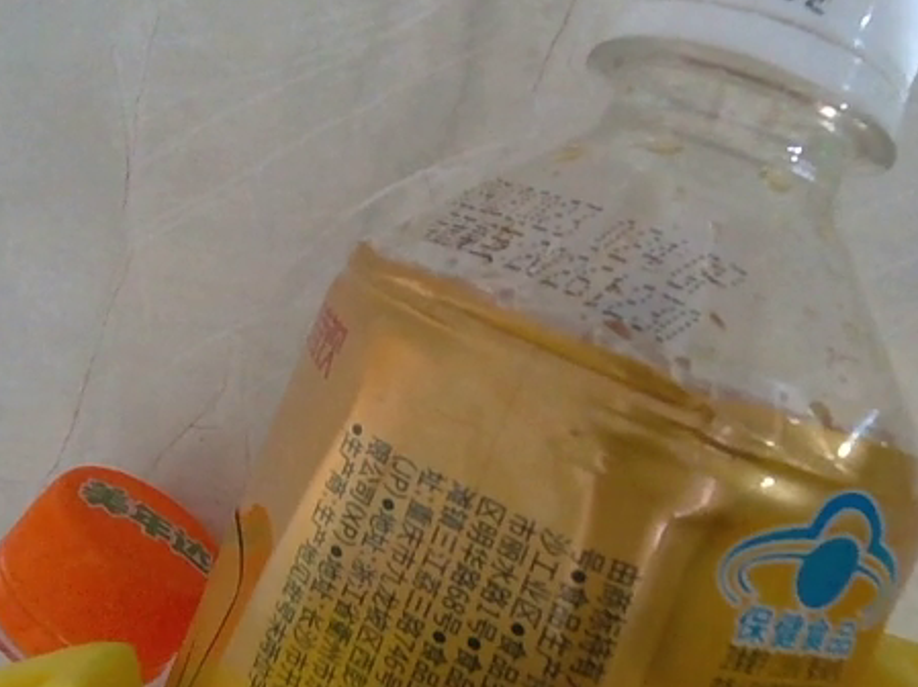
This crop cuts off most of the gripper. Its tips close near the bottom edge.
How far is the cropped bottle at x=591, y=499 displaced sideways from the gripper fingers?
0.008 metres right

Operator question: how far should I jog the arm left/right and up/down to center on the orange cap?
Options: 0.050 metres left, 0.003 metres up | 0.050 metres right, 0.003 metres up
0.050 metres left, 0.003 metres up

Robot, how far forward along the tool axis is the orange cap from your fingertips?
0.018 metres

